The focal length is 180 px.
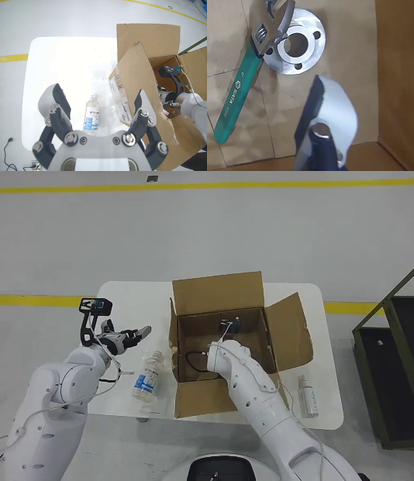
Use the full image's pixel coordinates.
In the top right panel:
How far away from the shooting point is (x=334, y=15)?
0.17 meters

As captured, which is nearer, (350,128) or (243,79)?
(350,128)

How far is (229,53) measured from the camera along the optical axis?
0.496ft

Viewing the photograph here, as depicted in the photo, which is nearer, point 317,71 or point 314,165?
point 314,165

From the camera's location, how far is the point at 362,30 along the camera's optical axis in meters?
0.18

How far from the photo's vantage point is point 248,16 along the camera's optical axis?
0.15 meters

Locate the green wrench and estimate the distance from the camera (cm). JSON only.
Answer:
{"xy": [237, 87], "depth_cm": 14.6}

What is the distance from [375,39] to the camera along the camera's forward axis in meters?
0.18

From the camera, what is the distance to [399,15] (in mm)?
152

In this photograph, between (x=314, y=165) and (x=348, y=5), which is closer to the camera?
(x=314, y=165)

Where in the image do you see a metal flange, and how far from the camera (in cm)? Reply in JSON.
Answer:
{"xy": [303, 41], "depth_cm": 14.6}

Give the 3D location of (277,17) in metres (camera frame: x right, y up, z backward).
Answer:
(-0.023, 0.048, -0.126)

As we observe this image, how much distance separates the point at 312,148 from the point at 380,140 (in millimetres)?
161

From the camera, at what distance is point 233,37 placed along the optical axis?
0.486ft

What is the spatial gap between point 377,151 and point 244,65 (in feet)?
0.53

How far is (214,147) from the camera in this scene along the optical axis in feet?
0.58

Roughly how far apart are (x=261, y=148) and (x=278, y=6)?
0.15m

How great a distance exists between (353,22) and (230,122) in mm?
141

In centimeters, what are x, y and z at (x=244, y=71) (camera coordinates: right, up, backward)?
(-5.4, 1.2, -14.3)
